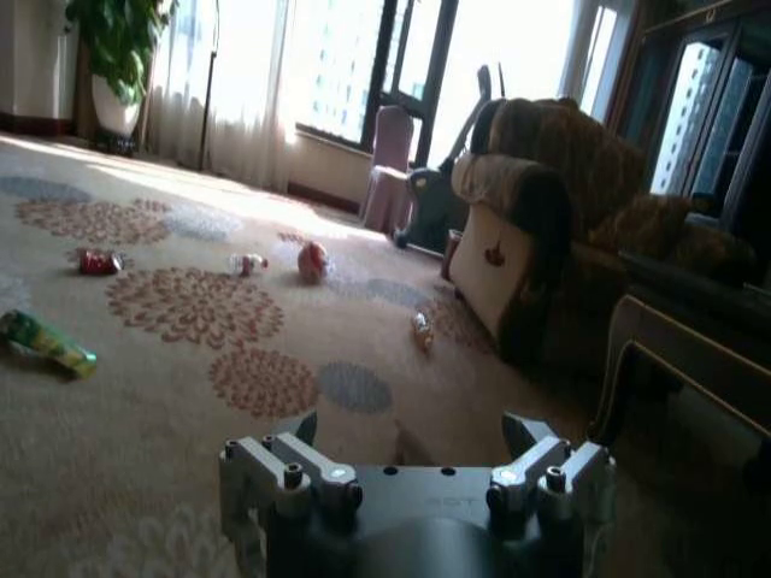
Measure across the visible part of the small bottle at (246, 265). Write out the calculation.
True size ≈ 17.6 cm
Endpoints: (229, 265), (268, 265)
Apparent size = 268 − 229 = 39 px
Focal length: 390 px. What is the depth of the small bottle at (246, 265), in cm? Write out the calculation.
Distance from the camera = focal length × true size ÷ apparent size = 390 × 17.6 ÷ 39 = 176.0 cm
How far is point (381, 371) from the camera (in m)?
1.349
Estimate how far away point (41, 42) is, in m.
2.809
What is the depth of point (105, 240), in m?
1.594
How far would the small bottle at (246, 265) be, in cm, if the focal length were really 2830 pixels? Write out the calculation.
Distance from the camera = focal length × true size ÷ apparent size = 2830 × 17.6 ÷ 39 = 1277.1 cm
